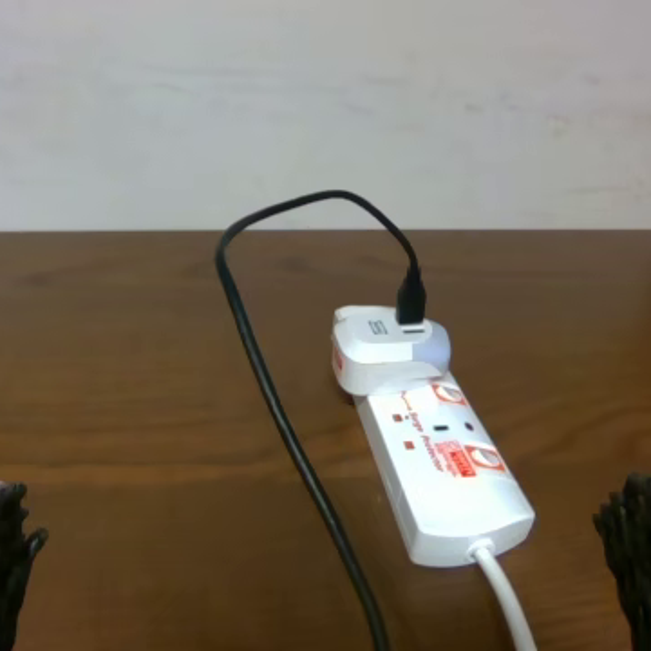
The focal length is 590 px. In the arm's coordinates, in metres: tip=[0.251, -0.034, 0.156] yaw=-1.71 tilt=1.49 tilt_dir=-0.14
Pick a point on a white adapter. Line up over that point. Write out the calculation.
White adapter: at (380, 344)
Going straight down, the gripper lands: below the image
Gap right in the image ~ 0.047 m
Gap up in the image ~ 0.228 m
Image right, in the arm's axes = (cos(yaw), sin(yaw)) = (cos(-1.71), sin(-1.71)) = (-0.139, -0.990)
Image up, in the arm's axes = (-sin(yaw), cos(yaw)) = (0.990, -0.139)
Move = gap right * image right + gap up * image up = 0.047 * (-0.139, -0.990) + 0.228 * (0.990, -0.139) = (0.219, -0.078) m
New position = tip + move = (0.251, -0.034) + (0.219, -0.078) = (0.470, -0.112) m
Length of the move = sqrt(0.219**2 + (-0.078)**2) = 0.232 m
Lined up to begin with (within 0.02 m)? 0.232 >= 0.02, so no
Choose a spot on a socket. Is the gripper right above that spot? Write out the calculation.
Socket: at (445, 460)
Going straight down, the gripper lands: below the image
Gap right in the image ~ 0.078 m
Gap up in the image ~ 0.165 m
Image right, in the arm's axes = (cos(yaw), sin(yaw)) = (cos(-1.71), sin(-1.71)) = (-0.139, -0.990)
Image up, in the arm's axes = (-sin(yaw), cos(yaw)) = (0.990, -0.139)
Move = gap right * image right + gap up * image up = 0.078 * (-0.139, -0.990) + 0.165 * (0.990, -0.139) = (0.153, -0.100) m
New position = tip + move = (0.251, -0.034) + (0.153, -0.100) = (0.404, -0.134) m
Length of the move = sqrt(0.153**2 + (-0.100)**2) = 0.183 m
Lined up (within 0.02 m)? 0.183 >= 0.02, so no
